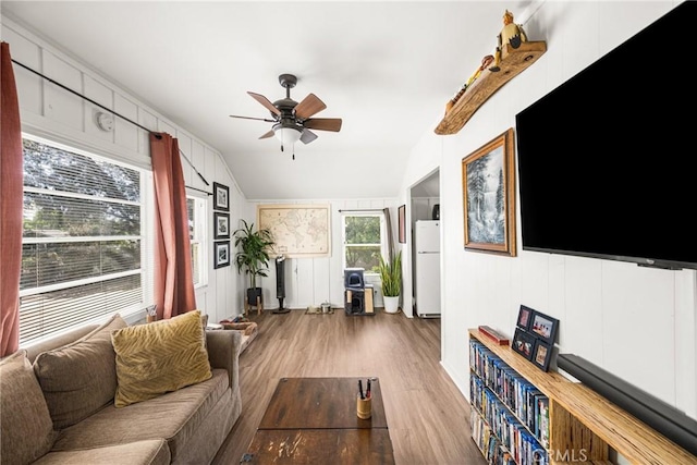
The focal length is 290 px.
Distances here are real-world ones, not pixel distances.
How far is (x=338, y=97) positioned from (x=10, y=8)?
207 cm

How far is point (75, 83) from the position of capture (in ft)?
6.64

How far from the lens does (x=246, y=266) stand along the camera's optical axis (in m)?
5.18

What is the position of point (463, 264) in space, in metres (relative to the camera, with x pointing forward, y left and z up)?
(2.51, -1.01, -0.28)

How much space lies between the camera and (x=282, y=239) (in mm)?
5445

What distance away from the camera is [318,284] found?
5.47 metres

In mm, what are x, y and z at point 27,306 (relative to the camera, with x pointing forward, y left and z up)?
(1810, 2026, -468)

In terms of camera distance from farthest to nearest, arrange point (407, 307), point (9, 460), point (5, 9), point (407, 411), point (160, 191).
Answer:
point (407, 307) → point (160, 191) → point (407, 411) → point (5, 9) → point (9, 460)

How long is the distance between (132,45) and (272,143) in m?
2.19

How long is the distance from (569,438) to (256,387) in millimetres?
2384

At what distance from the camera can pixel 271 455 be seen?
4.12 ft

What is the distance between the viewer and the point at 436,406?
2338 millimetres

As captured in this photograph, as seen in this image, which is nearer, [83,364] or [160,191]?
[83,364]

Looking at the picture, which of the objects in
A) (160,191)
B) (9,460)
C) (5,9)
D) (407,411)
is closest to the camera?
(9,460)

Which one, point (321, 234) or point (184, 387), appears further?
point (321, 234)

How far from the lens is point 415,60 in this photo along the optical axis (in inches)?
82.2

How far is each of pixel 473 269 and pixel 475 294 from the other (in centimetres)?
20

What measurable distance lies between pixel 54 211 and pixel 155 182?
0.87m

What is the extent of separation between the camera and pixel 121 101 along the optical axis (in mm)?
2445

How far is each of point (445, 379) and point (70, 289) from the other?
320cm

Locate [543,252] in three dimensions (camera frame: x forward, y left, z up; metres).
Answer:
(1.37, -0.93, -0.09)

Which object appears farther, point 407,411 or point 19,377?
point 407,411

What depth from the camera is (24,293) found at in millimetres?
1780
